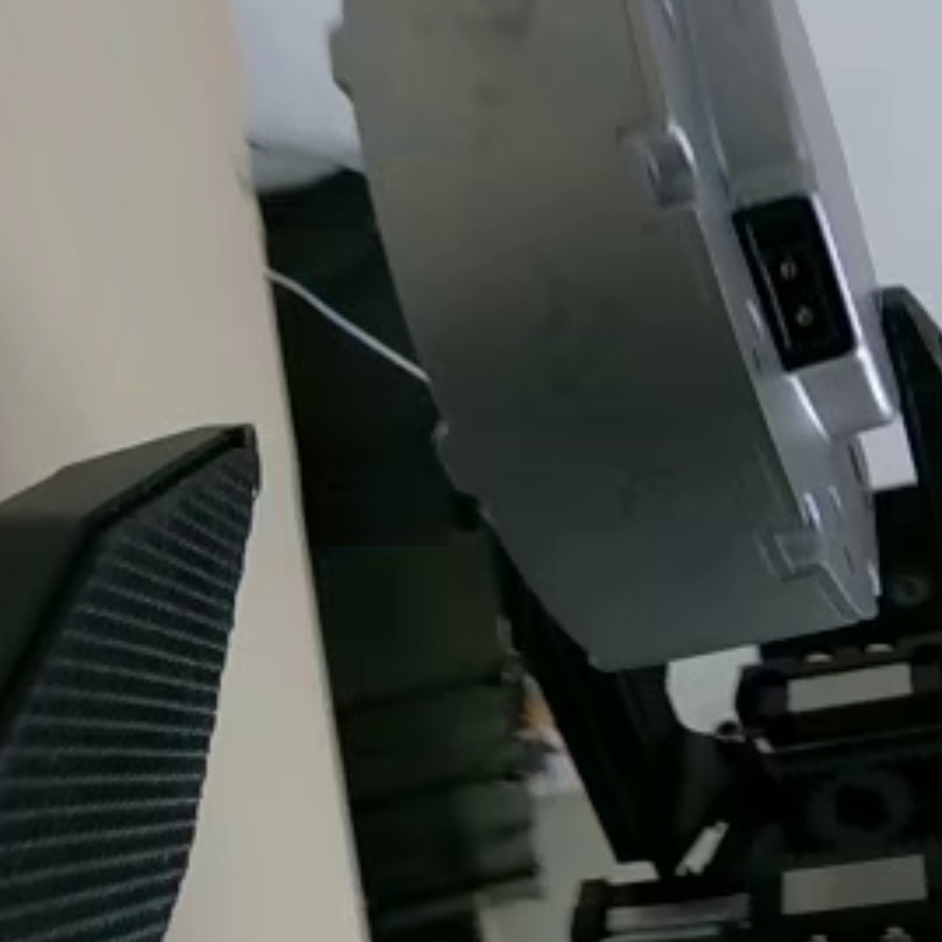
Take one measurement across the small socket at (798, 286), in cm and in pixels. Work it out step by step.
Physical span: about 1.5 cm
Edge pixels: (769, 199), (824, 362)
Span in the image = sqrt((824 - 769)^2 + (362 - 199)^2) = 172 px
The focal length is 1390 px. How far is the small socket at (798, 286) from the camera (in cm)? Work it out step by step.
Distance from the camera = focal length * physical span / span in the image = 1390 * 1.5 / 172 = 12.1 cm
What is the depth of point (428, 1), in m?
0.103
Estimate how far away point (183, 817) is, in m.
0.087
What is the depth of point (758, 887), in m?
0.176
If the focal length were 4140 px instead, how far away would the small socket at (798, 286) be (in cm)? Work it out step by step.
Distance from the camera = focal length * physical span / span in the image = 4140 * 1.5 / 172 = 36.1 cm
